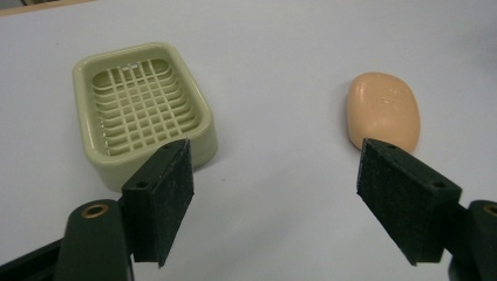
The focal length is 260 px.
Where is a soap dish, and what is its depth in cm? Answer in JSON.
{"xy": [143, 109], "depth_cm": 20.0}
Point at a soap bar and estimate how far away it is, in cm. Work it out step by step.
Pixel: (382, 104)
Endpoints: (347, 110), (419, 113)
Apparent size = √((419 - 347)² + (113 - 110)²) = 72 px
Physical size ≈ 5.7 cm
Depth = focal length × physical size / apparent size = 260 × 5.7 / 72 = 20.6 cm
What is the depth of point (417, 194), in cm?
7.1
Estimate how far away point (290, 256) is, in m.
0.153
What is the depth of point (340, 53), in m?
0.287
